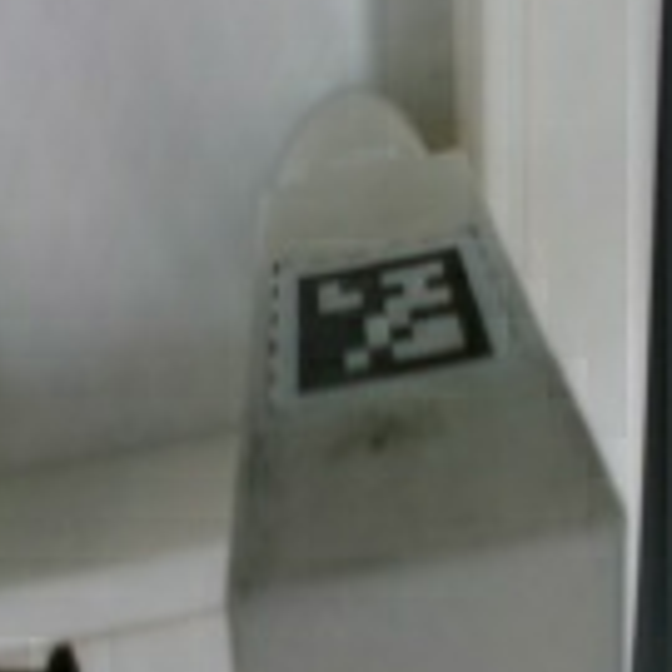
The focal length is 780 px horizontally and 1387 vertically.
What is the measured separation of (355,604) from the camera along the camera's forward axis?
6.3 cm

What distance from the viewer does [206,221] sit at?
14.6 cm

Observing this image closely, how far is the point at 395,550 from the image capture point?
6.4cm

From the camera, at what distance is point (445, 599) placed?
6.3 centimetres

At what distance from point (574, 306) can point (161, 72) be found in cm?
7.5

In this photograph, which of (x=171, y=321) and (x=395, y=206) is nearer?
(x=395, y=206)

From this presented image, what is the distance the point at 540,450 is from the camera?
0.070 meters

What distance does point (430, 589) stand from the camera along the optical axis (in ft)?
0.207

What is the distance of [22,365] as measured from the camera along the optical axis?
149 millimetres

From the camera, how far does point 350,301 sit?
0.305ft

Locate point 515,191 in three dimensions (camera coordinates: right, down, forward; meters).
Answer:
(0.028, -0.013, 0.123)

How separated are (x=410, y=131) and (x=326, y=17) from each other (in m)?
0.019

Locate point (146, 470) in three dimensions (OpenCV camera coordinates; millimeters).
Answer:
(-35, 14, 146)

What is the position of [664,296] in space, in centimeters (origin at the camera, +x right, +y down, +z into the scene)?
(6.7, -0.5, 15.8)

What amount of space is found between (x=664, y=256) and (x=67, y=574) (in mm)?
117

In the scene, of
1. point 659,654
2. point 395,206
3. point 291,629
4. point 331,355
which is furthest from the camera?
point 659,654

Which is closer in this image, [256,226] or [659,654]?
[256,226]

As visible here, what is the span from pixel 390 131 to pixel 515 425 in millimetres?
69

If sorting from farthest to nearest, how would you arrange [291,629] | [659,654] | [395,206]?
1. [659,654]
2. [395,206]
3. [291,629]

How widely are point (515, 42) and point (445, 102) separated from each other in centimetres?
2.7

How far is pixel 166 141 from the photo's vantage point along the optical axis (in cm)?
14.2

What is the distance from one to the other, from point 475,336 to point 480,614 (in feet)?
0.078

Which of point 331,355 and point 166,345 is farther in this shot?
point 166,345
